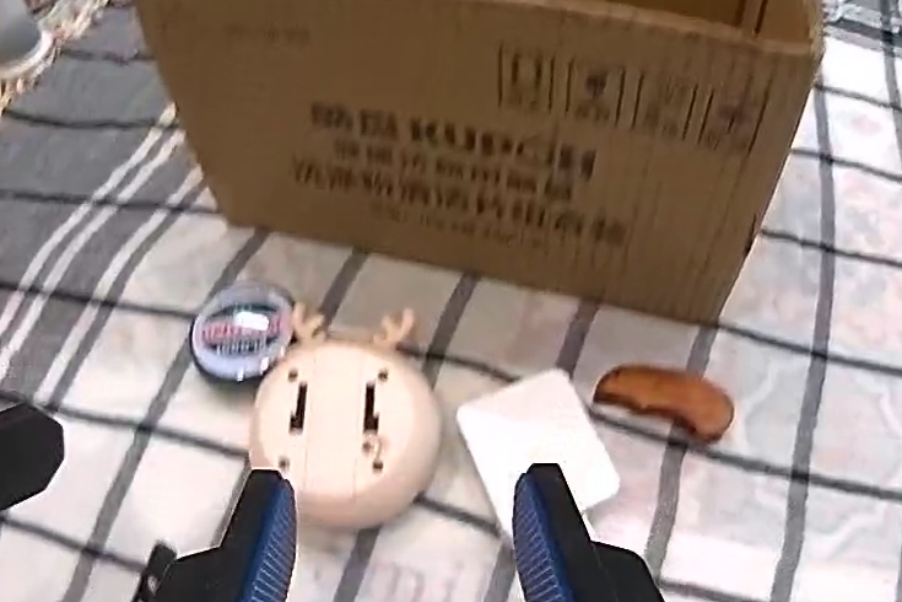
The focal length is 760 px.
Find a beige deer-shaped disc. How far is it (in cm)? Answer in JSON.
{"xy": [345, 437], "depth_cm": 25.8}
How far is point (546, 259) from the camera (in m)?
0.298
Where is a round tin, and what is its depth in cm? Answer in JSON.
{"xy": [242, 334], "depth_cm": 30.5}
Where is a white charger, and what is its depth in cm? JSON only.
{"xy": [538, 437], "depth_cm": 26.3}
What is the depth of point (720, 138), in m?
0.211
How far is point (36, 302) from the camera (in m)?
0.350
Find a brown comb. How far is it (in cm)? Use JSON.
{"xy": [664, 401], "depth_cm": 27.6}
